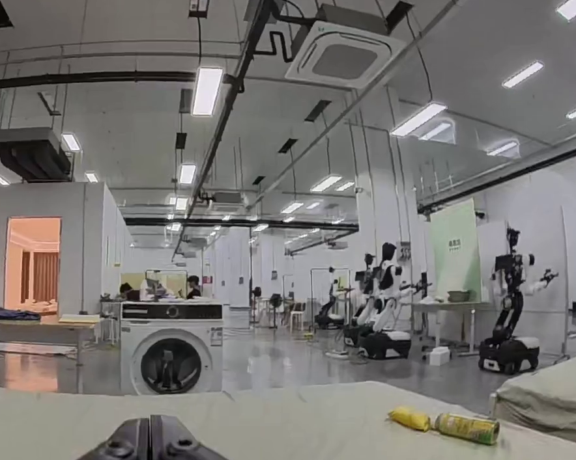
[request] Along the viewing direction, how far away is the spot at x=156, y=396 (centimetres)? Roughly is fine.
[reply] 100
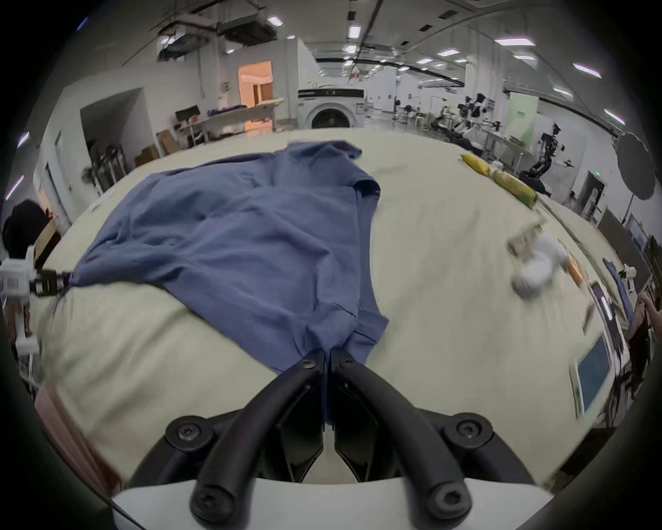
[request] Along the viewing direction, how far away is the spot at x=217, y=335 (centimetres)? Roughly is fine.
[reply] 12
